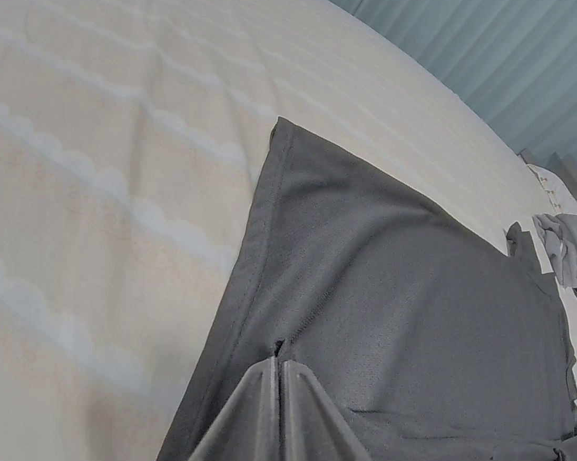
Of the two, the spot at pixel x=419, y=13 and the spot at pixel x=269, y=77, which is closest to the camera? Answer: The spot at pixel x=269, y=77
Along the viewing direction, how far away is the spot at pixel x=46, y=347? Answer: Around 89 millimeters
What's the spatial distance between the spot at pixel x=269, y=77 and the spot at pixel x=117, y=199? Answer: Around 232 millimeters
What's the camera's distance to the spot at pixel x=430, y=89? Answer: Around 742 millimeters
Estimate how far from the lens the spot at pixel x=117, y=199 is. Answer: Around 137 millimeters
